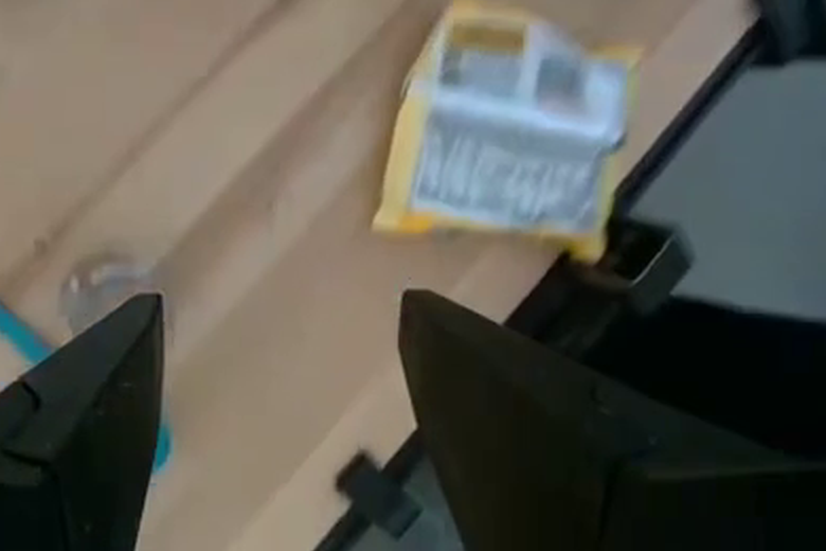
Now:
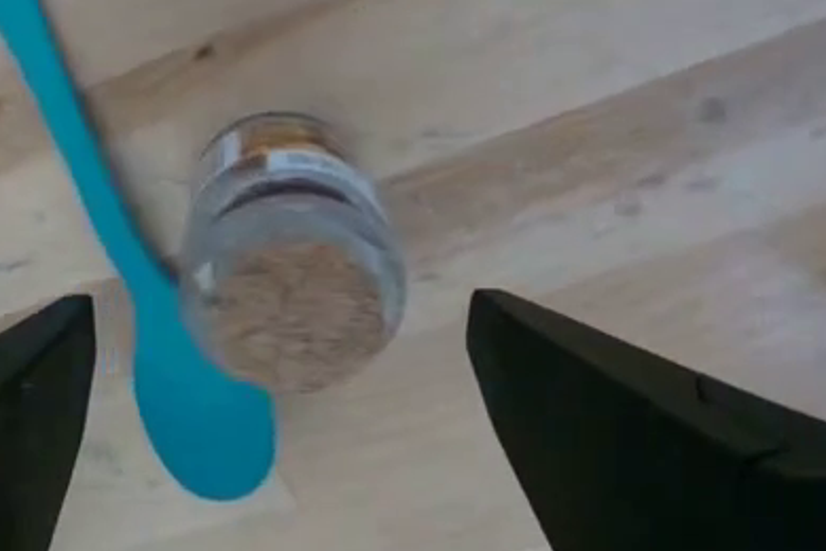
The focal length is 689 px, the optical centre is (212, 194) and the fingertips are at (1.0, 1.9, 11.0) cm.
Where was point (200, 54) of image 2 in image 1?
[39, 246]
